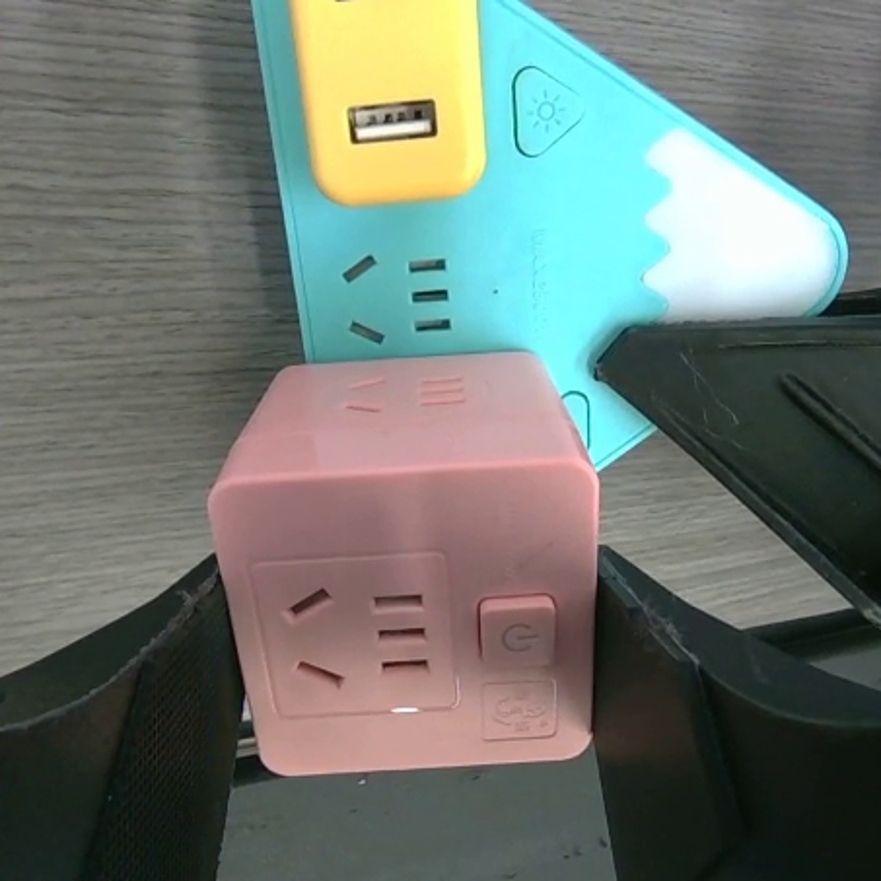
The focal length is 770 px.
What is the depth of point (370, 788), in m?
0.24
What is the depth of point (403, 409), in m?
0.13
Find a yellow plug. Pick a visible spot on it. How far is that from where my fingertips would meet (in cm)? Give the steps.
Where the fingertips would meet: at (424, 564), depth ≈ 14.9 cm
Yellow plug: at (389, 67), depth ≈ 12.1 cm
Ahead = object depth - fingertip depth = 12.1 - 14.9 = -2.8 cm
Right of the fingertips ≈ -0.5 cm
Down from the fingertips ≈ -8.3 cm
Straight-line distance = sqrt(ahead^2 + right^2 + down^2) = sqrt((-2.8)^2 + (-0.5)^2 + (-8.3)^2) = 8.8 cm
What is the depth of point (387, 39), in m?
0.12
